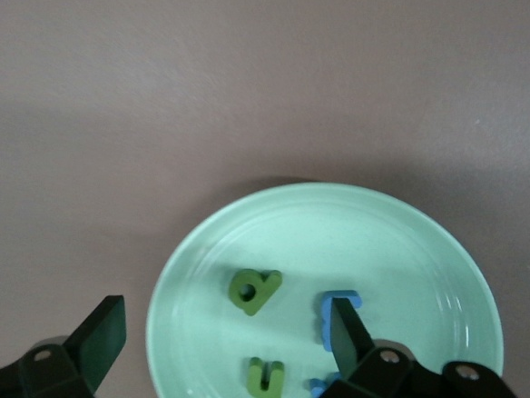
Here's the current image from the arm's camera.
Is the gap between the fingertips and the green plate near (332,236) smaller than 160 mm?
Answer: Yes
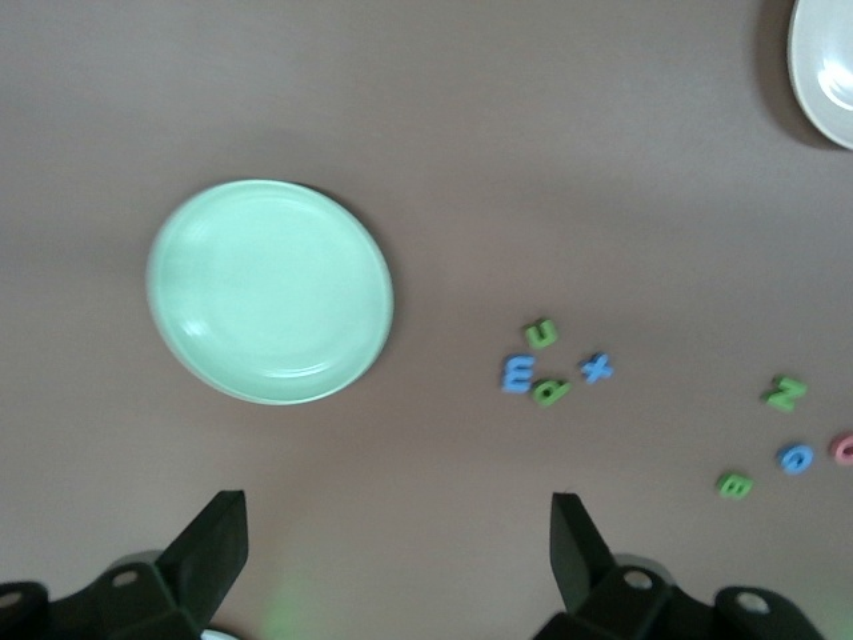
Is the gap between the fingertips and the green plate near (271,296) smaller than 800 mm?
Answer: Yes
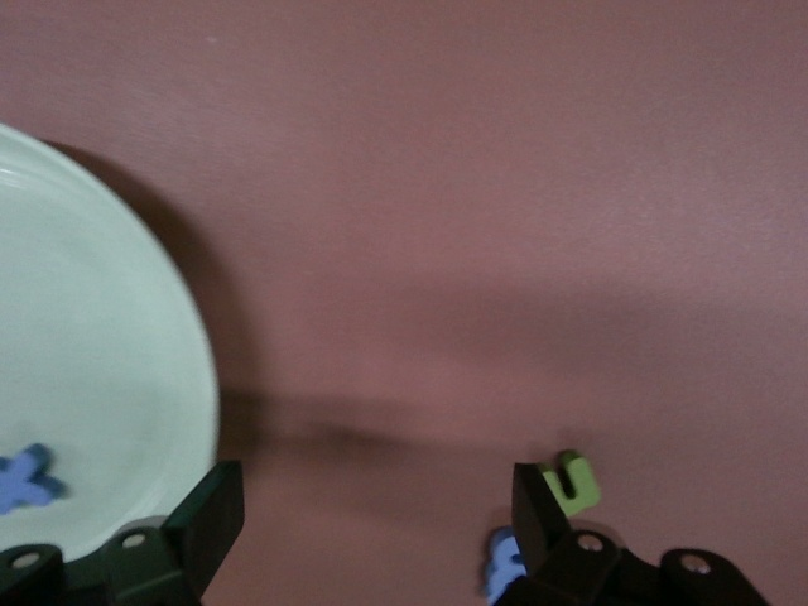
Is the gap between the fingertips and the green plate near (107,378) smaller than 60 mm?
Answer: No
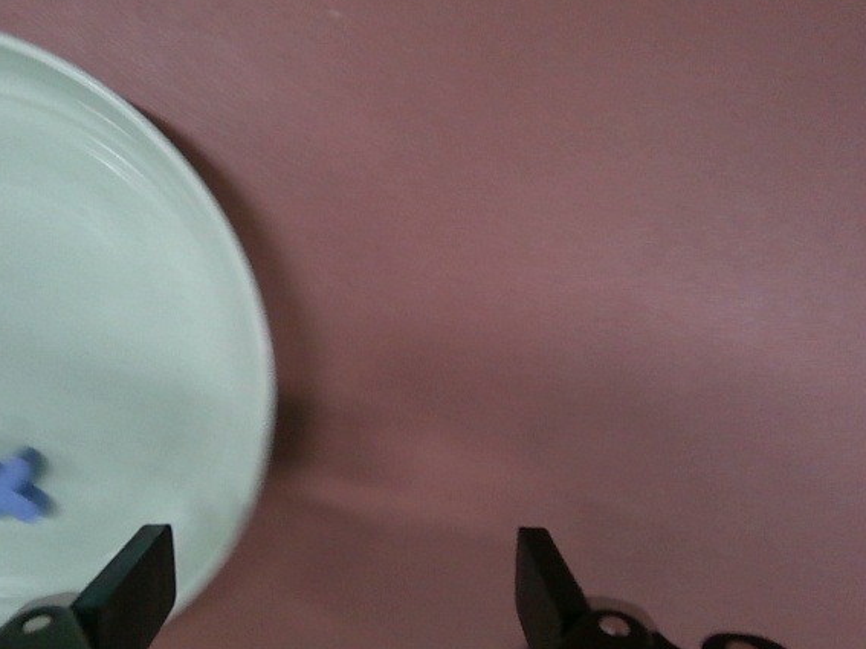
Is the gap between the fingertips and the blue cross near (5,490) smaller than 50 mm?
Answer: No
